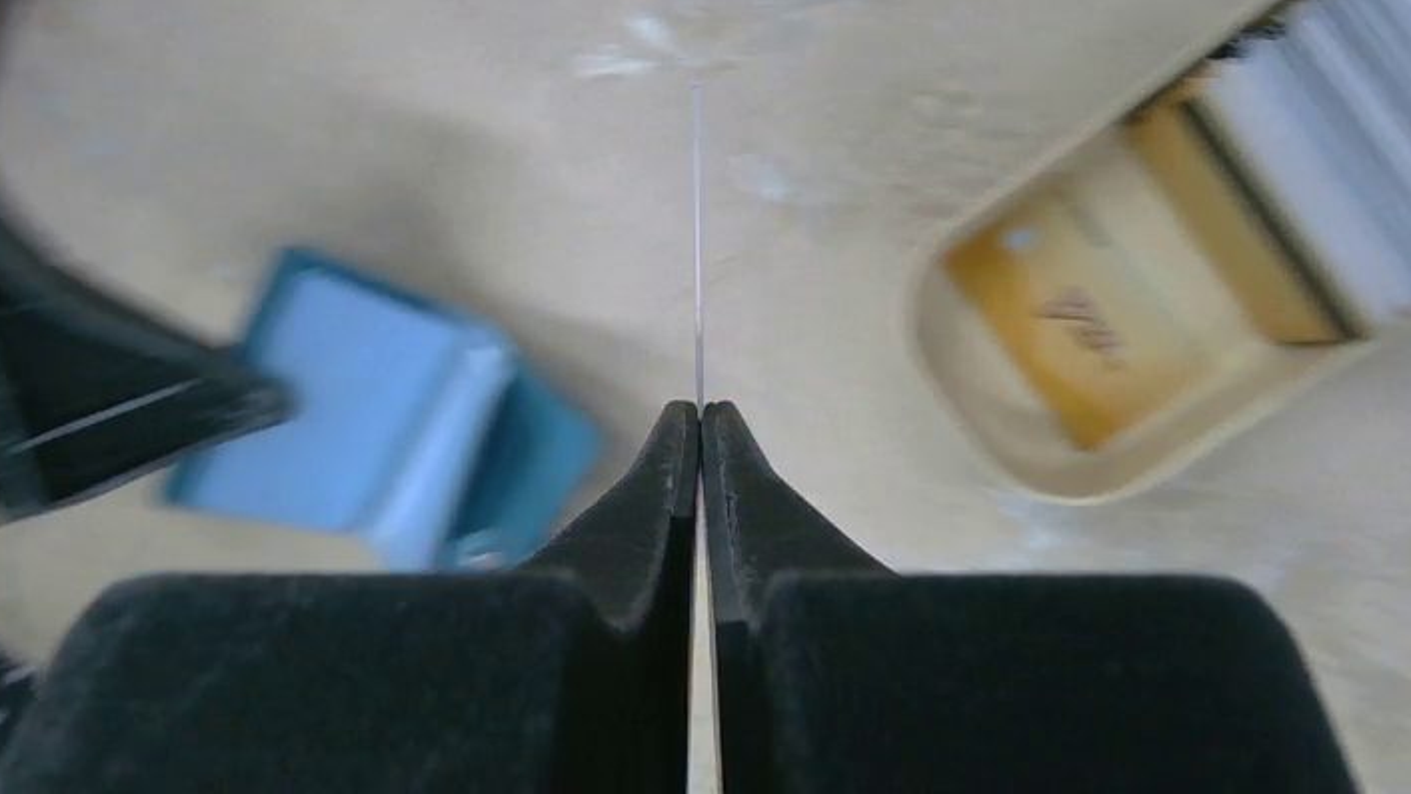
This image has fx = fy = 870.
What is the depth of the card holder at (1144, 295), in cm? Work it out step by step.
True span ≈ 11.6 cm
Opposite edges: (1141, 90), (1334, 369)
Apparent span = √((1334 − 1141)² + (369 − 90)²) = 339 px
Distance from the camera = focal length × true span ÷ apparent span = 870 × 11.6 ÷ 339 = 29.8 cm
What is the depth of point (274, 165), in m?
0.371
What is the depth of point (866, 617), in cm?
3.3
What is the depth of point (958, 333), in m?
0.316
